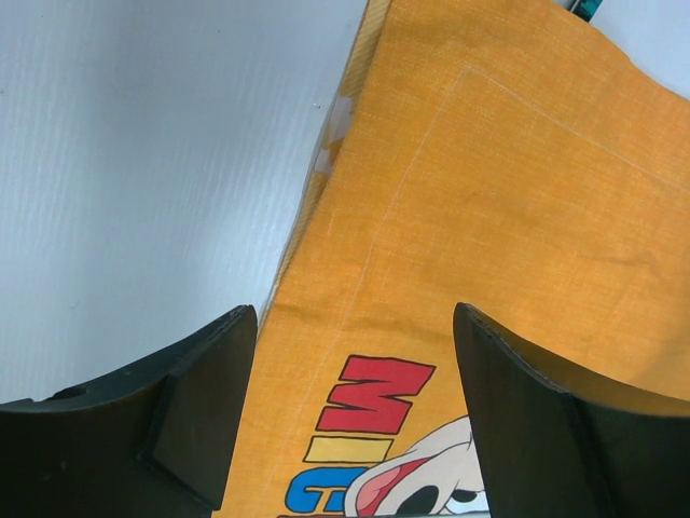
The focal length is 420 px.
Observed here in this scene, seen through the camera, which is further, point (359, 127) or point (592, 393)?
point (359, 127)

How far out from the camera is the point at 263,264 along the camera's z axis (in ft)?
0.803

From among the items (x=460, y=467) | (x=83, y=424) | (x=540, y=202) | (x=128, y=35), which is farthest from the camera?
(x=460, y=467)

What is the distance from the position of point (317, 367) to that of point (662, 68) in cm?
29.4

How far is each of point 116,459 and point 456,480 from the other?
0.407 m

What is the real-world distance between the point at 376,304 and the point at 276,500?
0.630 ft

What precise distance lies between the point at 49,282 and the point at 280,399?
0.513 ft

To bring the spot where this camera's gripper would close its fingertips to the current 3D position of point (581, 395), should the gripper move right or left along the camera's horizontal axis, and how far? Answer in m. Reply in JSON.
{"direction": "right", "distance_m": 0.038}

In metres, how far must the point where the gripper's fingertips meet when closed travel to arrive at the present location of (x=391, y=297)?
0.130

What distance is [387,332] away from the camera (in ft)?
0.947

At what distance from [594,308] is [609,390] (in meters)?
0.308

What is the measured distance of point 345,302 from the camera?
26.8cm

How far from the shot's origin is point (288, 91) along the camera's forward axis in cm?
20.8

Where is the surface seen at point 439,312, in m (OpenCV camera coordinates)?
(0.062, 0.037, 0.294)

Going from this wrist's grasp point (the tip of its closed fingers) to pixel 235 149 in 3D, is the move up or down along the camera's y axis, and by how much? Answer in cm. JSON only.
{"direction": "up", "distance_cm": 7.5}

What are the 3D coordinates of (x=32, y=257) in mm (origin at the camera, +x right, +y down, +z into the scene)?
(-158, -1, 208)

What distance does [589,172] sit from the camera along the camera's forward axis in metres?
0.280

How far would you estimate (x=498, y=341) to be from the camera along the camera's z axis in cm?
10.5

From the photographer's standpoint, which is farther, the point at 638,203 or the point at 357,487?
the point at 357,487

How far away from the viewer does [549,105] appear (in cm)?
24.9

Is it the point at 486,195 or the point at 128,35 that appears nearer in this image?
the point at 128,35

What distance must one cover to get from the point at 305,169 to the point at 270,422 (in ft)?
0.593

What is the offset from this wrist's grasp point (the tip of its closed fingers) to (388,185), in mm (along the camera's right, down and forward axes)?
(21, -62, 92)

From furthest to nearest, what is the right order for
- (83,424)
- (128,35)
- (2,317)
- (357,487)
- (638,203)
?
(357,487) → (638,203) → (2,317) → (128,35) → (83,424)

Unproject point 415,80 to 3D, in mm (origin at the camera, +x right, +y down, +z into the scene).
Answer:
(34, -94, 220)

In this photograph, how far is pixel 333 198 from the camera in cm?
23.1

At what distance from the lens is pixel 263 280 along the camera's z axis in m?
0.249
